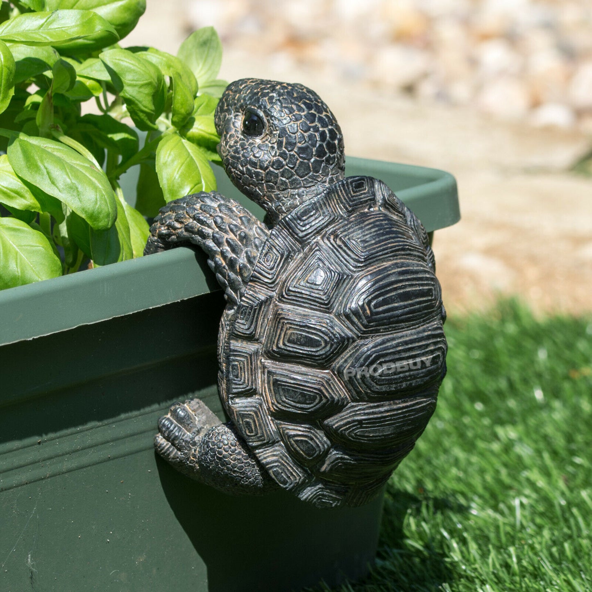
What distance separates the green basil leaf seen at column 66, row 178 from the camera, in centimetres? Number only.
57.4

Checking: how far is the resin statue from my camera right now, in centimetres? Number only.
56.8

Give me the range from the camera to the spot at column 81, row 393. (Unit: centimetres) Number only.
58.3

How much distance separates the camera from the spot at column 221, row 260, in centimetres? Number only.
58.0

